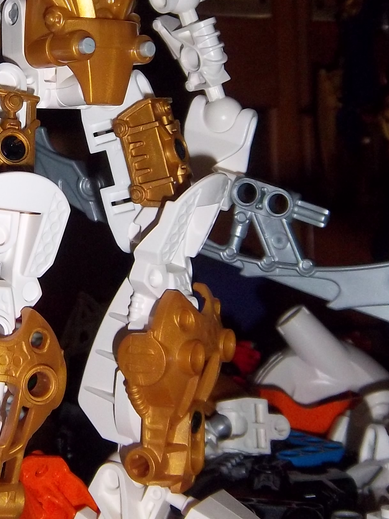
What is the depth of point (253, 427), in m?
0.277
